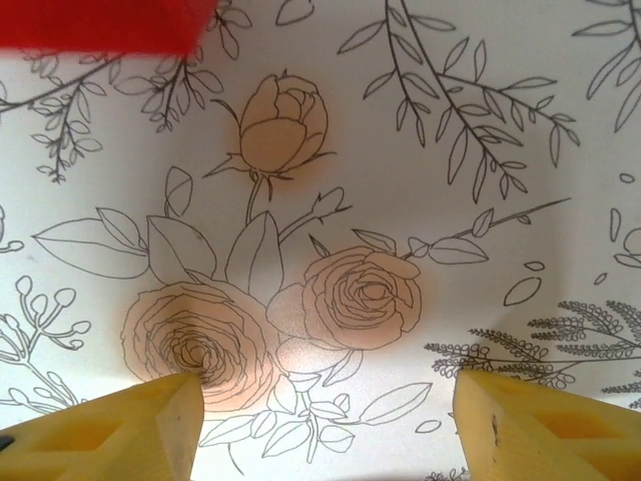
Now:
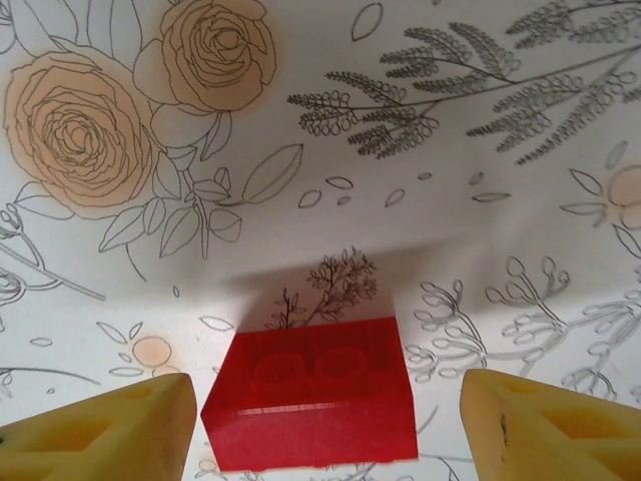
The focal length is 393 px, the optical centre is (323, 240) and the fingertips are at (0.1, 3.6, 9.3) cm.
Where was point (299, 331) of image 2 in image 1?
out of view
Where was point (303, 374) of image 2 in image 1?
out of view
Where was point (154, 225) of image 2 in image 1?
[262, 432]
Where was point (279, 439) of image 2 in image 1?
out of view
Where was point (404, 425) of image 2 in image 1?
out of view
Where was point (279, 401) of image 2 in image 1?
out of view
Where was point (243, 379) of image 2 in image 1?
out of view
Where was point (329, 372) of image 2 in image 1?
out of view
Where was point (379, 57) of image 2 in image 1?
[527, 321]
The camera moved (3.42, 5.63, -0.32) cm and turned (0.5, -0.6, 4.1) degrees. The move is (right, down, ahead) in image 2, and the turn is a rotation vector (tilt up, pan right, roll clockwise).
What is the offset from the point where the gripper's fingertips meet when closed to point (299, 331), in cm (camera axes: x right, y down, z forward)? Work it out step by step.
Same point in image 1: out of view, so can't triangulate
Estimated depth ≈ 11.3 cm
Right of the camera = (x - centre x) * depth / focal length = (299 - 323) * 11.3 / 393 = -0.7 cm
Down from the camera = (y - centre y) * depth / focal length = (331 - 240) * 11.3 / 393 = 2.6 cm
From the fingertips = (right, down, depth) - fingertips = (-0.7, 2.6, 11.3) - (0.1, 3.6, 9.3) = (-0.8, -1.0, 2.0) cm
Between the fingers? no
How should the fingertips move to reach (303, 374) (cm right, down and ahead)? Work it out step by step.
Same point in image 1: out of view, so can't triangulate
Estimated depth ≈ 9.5 cm
Right of the camera = (x - centre x) * depth / focal length = (303 - 323) * 9.5 / 393 = -0.5 cm
Down from the camera = (y - centre y) * depth / focal length = (374 - 240) * 9.5 / 393 = 3.2 cm
From the fingertips = (right, down, depth) - fingertips = (-0.5, 3.2, 9.5) - (0.1, 3.6, 9.3) = (-0.6, -0.4, 0.2) cm
Between the fingers? yes
